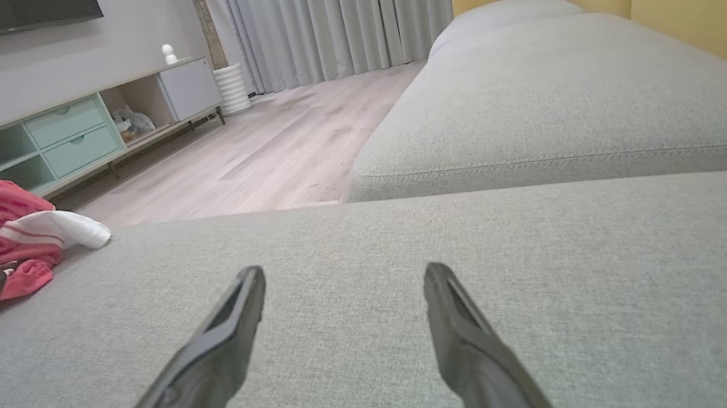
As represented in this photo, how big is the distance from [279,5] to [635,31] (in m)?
3.296

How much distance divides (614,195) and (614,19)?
101.5cm

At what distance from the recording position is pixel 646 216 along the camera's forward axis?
24.7 centimetres

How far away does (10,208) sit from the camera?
36.6cm

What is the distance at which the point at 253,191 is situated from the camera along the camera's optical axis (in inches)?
61.41

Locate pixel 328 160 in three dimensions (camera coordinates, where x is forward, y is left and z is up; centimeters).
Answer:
(170.1, 15.1, 18.4)

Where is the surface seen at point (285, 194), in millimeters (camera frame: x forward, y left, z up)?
(1452, 290, 34)

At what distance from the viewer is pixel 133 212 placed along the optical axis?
1.668 metres

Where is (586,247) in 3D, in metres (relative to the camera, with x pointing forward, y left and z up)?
(0.226, -0.125, -0.025)

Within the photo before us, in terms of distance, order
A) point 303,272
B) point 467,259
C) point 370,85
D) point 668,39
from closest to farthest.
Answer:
point 467,259
point 303,272
point 668,39
point 370,85

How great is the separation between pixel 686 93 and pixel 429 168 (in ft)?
1.001

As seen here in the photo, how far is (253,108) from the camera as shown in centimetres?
333.9

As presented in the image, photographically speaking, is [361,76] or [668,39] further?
[361,76]

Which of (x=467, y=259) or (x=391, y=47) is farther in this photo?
(x=391, y=47)

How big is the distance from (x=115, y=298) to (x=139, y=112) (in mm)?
2722

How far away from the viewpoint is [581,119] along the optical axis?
48.7cm

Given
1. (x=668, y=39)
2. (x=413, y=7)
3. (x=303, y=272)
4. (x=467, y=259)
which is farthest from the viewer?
(x=413, y=7)

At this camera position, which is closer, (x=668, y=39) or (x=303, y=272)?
(x=303, y=272)

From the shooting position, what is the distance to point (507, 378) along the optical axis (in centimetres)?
6.8

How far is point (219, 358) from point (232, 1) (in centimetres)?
418.7

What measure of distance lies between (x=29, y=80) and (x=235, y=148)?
3.731 feet

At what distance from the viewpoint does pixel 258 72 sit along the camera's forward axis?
386.5cm

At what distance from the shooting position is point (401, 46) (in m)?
3.466
